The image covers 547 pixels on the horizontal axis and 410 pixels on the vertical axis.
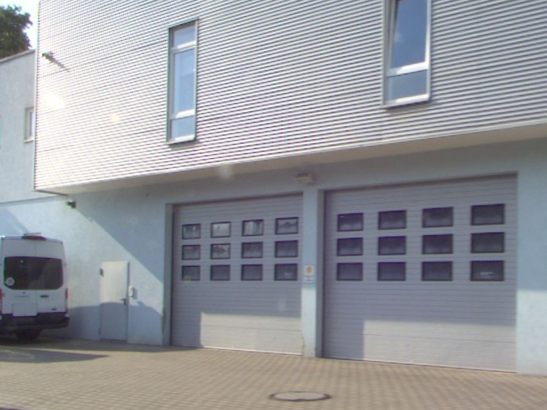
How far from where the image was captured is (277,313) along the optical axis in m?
15.0

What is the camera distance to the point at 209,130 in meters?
15.1

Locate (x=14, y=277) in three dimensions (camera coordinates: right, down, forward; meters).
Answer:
(-6.45, 1.81, 17.71)

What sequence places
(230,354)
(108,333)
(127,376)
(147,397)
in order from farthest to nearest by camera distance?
(108,333) > (230,354) > (127,376) > (147,397)

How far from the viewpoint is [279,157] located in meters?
13.7

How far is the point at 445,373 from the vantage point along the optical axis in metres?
10.9

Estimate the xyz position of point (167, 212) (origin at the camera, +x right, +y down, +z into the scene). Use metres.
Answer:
(-2.64, 0.23, 17.46)

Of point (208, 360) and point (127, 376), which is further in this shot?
point (208, 360)

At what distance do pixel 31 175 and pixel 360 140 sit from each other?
12.9m

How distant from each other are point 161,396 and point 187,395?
33 centimetres

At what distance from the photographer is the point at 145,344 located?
1667cm

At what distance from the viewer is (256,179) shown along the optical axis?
15457mm

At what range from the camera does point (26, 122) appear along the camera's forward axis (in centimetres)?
2207

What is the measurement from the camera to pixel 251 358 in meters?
13.4

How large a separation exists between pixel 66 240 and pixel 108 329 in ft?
10.2

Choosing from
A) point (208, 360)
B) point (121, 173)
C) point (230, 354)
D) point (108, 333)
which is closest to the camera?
point (208, 360)

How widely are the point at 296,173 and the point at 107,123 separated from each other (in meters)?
5.58

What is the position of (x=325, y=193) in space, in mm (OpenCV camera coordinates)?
(1150, -222, 14374)

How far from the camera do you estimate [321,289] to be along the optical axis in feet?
46.1

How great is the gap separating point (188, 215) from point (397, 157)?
6374 millimetres

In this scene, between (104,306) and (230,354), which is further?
(104,306)

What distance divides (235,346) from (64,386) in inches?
248
